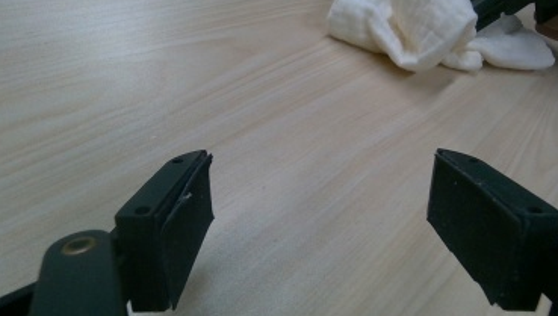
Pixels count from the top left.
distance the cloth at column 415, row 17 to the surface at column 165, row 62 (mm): 155
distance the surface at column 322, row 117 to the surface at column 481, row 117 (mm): 120
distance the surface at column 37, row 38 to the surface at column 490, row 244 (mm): 217
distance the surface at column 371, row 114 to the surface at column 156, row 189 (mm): 151
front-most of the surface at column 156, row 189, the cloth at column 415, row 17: surface at column 156, row 189
